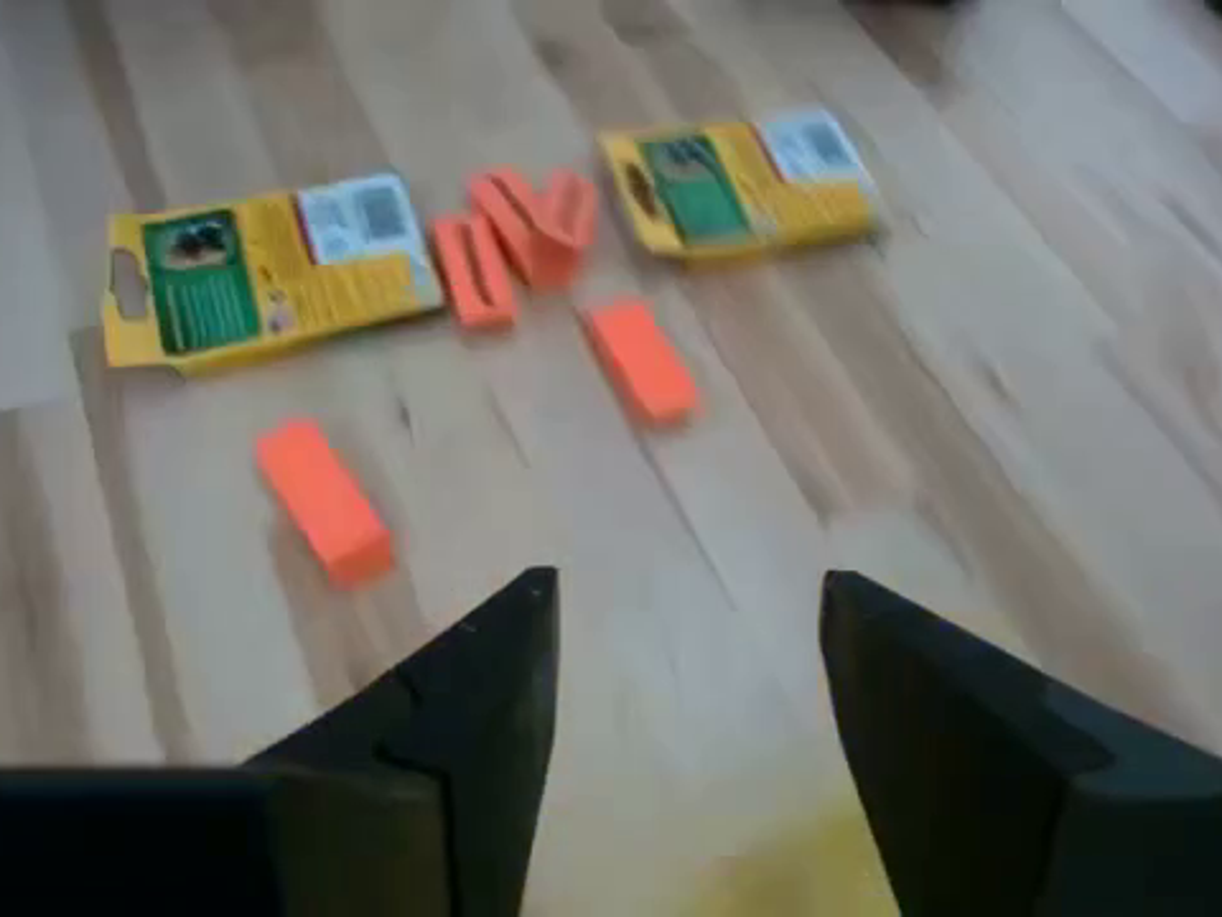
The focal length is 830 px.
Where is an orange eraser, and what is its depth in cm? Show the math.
Position in the image: (311, 482)
Opposite edges: (277, 429), (373, 576)
Size in pixels = √((373 - 277)² + (576 - 429)²) = 176 px
True size ≈ 5.9 cm
Distance from the camera = focal length · true size / size in pixels = 830 · 5.9 / 176 = 27.8 cm
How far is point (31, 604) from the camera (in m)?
0.249
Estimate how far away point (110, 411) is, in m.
0.282
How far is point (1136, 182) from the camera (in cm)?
40.3
